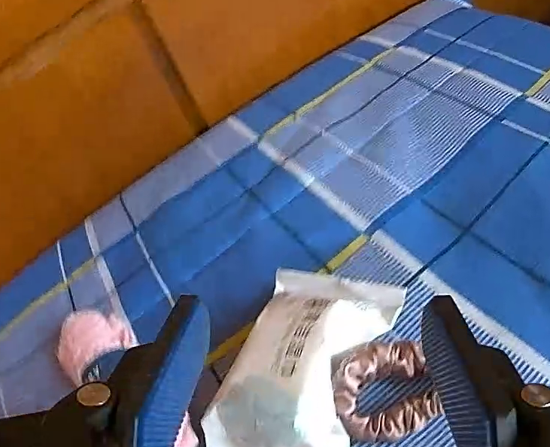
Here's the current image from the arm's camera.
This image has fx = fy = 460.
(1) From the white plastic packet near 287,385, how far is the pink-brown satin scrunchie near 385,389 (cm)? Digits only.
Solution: 5.7
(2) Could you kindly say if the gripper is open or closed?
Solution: The gripper is open, with its two fingers well apart.
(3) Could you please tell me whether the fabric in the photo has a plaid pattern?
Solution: Yes, it does.
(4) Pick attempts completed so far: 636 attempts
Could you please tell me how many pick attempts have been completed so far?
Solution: 636 attempts
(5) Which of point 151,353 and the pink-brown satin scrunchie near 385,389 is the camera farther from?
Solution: pink-brown satin scrunchie near 385,389
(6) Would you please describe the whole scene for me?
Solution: A gripper is held over a blue plaid cloth with white, yellow and dark lines. A white packet and a shiny pinkish-brown scrunchie lie near its fingers, with a fuzzy pink item to the left. Behind the cloth is an orange-brown surface with darker seams or lines.
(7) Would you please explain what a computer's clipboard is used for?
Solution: It temporarily holds copied or cut content so that it can be pasted elsewhere.
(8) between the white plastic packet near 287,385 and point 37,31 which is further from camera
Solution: point 37,31
